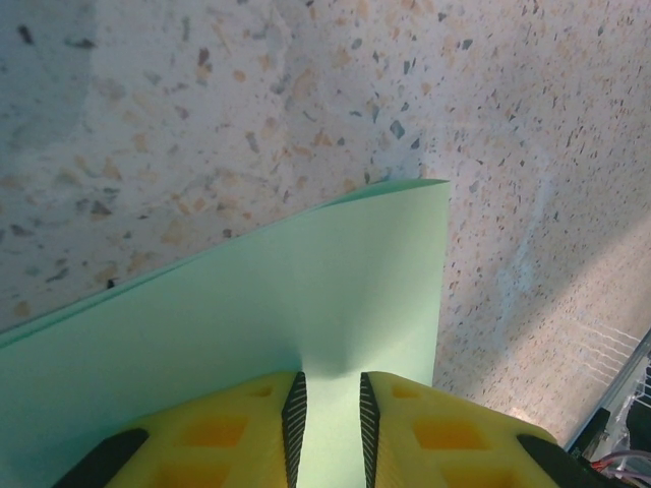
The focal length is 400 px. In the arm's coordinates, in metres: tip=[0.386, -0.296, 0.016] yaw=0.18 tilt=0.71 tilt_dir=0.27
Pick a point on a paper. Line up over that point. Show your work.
Paper: pixel (329, 294)
Spot straight below the gripper: (320, 379)
Offset right in the image ≈ 0.002 m
Offset up in the image ≈ 0.024 m
Image right, in the arm's axes = (cos(yaw), sin(yaw)) = (cos(0.18), sin(0.18)) = (0.984, 0.179)
Image up, in the arm's axes = (-sin(yaw), cos(yaw)) = (-0.179, 0.984)
Move = offset right * image right + offset up * image up = 0.002 * (0.984, 0.179) + 0.024 * (-0.179, 0.984) = (-0.002, 0.024) m
Goal = tip + move = (0.386, -0.296) + (-0.002, 0.024) = (0.384, -0.272) m
Distance to move = sqrt((-0.002)^2 + 0.024^2) = 0.024 m
Lined up to begin with (within 0.02 m)? 0.024 >= 0.02, so no
